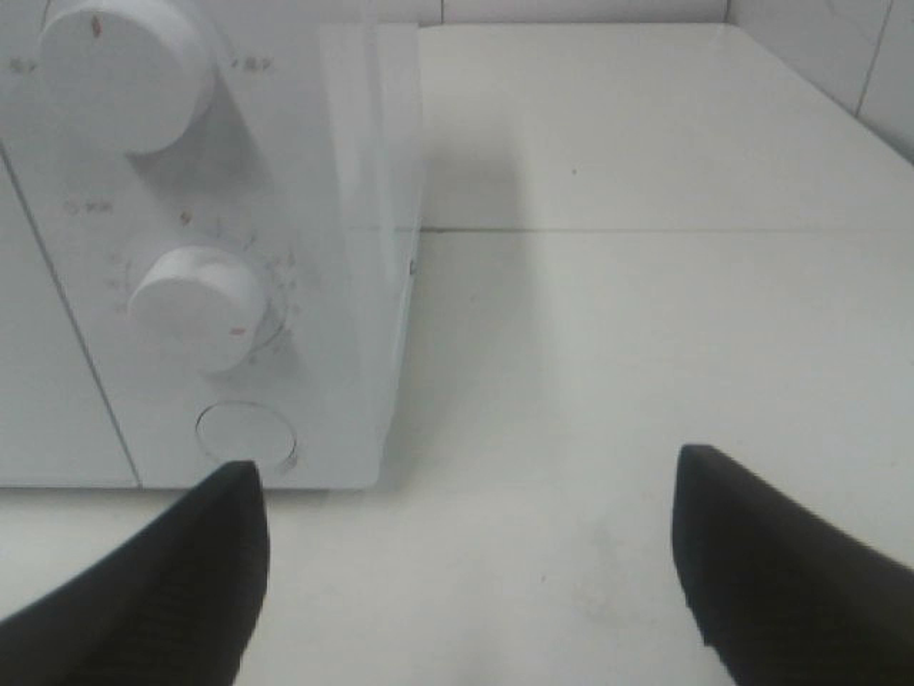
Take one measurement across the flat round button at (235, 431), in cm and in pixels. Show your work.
True size ≈ 3.6 cm
Edges: (196, 424), (296, 442)
Size in the image = √((296 - 196)² + (442 - 424)²) = 102 px
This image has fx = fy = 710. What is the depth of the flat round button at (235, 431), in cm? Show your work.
Distance from the camera = focal length × true size / size in the image = 710 × 3.6 / 102 = 25.1 cm
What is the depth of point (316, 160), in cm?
19.9
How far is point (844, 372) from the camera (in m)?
0.38
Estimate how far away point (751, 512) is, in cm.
9.9
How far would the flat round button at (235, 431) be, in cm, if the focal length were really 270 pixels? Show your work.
Distance from the camera = focal length × true size / size in the image = 270 × 3.6 / 102 = 9.5 cm
